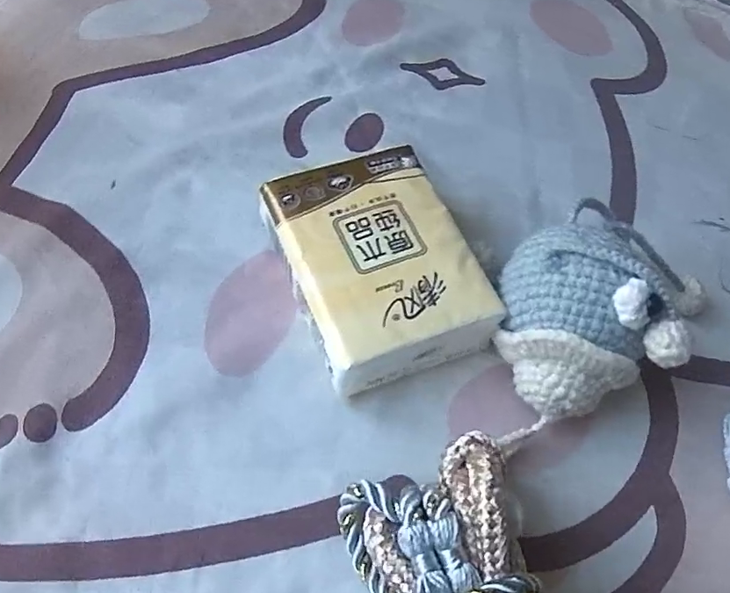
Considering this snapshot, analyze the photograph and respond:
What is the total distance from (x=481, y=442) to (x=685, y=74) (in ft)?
0.90

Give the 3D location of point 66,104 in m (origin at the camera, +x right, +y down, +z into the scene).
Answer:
(-0.134, -0.094, 0.267)

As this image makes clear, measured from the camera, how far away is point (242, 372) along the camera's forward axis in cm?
20.5

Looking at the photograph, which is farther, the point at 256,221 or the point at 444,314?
the point at 256,221

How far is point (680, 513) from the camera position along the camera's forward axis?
0.19 meters

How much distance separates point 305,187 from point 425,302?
58 mm

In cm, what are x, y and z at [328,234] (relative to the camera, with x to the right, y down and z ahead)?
(-1.1, -2.0, 20.5)

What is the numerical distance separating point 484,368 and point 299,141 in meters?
0.12

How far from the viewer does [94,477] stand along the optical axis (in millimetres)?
185

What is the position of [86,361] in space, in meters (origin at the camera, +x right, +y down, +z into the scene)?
(-0.092, 0.017, 0.204)

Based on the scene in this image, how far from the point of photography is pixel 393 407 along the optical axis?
0.20 meters

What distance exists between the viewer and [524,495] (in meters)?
0.19

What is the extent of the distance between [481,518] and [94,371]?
0.435 feet

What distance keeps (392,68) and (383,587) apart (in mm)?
223

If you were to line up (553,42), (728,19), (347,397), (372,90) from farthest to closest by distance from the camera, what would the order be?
(728,19) → (553,42) → (372,90) → (347,397)

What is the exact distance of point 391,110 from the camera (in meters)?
0.27

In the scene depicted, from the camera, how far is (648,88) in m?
0.31

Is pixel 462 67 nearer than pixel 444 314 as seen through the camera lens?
No

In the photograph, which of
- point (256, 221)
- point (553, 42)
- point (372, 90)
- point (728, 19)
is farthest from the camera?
point (728, 19)

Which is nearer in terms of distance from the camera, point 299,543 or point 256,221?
point 299,543

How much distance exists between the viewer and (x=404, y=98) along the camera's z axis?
0.908ft

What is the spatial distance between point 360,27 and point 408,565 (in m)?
0.25

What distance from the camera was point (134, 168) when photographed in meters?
0.25
